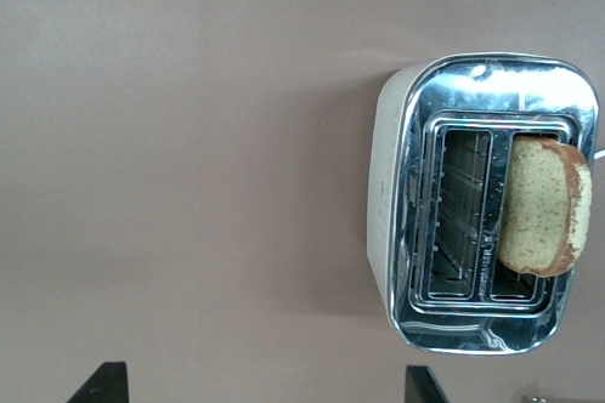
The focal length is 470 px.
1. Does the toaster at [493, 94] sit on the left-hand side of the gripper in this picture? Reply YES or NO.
NO
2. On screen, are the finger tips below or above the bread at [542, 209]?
below
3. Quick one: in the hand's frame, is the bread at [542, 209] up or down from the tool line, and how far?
up: 0.035 m
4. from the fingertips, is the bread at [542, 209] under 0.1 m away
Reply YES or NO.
NO
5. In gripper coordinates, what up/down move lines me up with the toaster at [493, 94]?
up: 0.120 m
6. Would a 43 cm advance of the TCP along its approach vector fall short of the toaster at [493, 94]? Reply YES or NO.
NO
